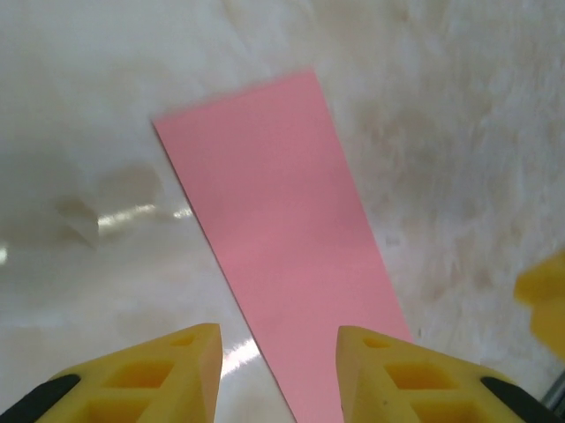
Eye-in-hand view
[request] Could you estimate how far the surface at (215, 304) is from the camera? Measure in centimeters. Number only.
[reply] 15.9
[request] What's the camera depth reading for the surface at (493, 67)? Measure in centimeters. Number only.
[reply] 29.6
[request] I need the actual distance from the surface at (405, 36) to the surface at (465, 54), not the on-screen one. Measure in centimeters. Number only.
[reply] 7.4
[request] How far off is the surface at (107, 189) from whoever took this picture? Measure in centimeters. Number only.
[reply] 13.5
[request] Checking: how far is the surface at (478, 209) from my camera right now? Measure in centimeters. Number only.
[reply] 27.9
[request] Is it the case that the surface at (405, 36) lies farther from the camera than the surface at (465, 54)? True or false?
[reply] False.
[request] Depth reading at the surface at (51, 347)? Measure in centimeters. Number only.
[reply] 12.5
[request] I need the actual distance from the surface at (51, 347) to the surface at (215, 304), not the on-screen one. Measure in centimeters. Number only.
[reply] 6.4
